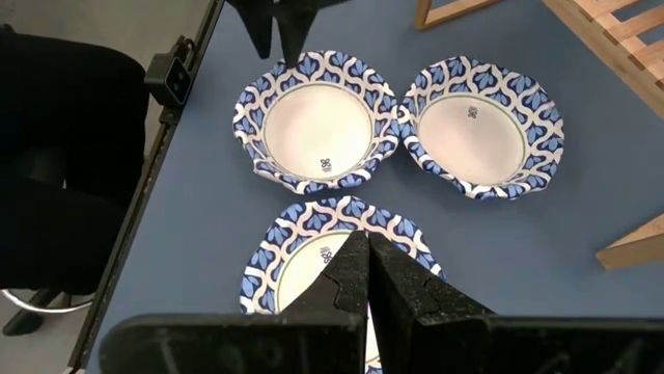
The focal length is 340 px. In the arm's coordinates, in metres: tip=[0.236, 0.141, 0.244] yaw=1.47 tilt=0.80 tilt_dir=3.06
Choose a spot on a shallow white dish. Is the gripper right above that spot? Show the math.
Shallow white dish: pixel (316, 126)
Spot straight below the gripper: (354, 308)
Error right in the image: about -0.040 m
Error up in the image: about 0.196 m
Image right, in the arm's axes = (cos(yaw), sin(yaw)) = (cos(1.47), sin(1.47)) = (0.101, 0.995)
Image up, in the arm's axes = (-sin(yaw), cos(yaw)) = (-0.995, 0.101)
Move = error right * image right + error up * image up = -0.040 * (0.101, 0.995) + 0.196 * (-0.995, 0.101) = (-0.199, -0.020) m
New position = tip + move = (0.236, 0.141) + (-0.199, -0.020) = (0.037, 0.121) m
Distance to move = sqrt((-0.199)^2 + (-0.020)^2) = 0.200 m
Lined up (within 0.02 m)? 0.200 >= 0.02, so no
